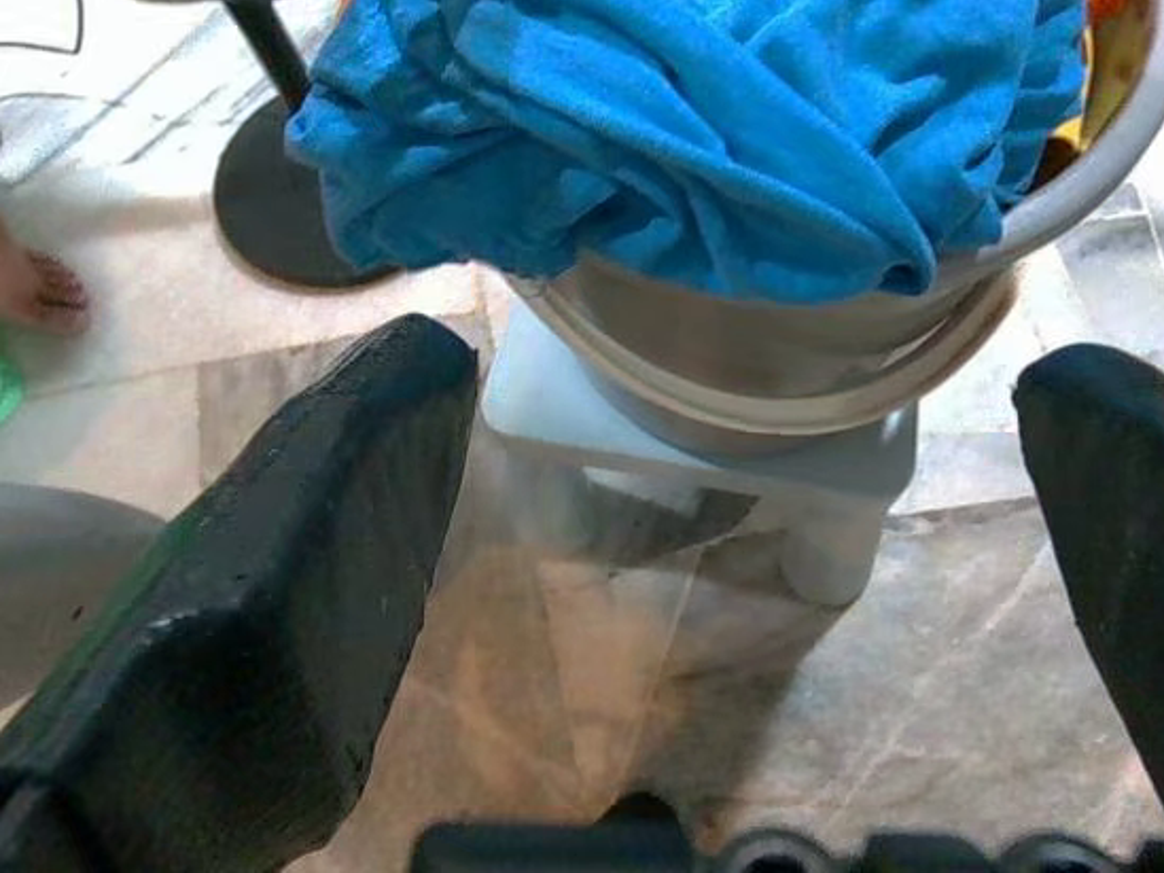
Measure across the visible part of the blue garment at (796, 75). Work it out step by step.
Real size ≈ 24.1 cm
Edge pixels: (334, 34), (1077, 101)
Size in pixels = √((1077 - 334)² + (101 - 34)²) = 746 px
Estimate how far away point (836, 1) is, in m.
0.236
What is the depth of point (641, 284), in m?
0.301
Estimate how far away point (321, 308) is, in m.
0.925
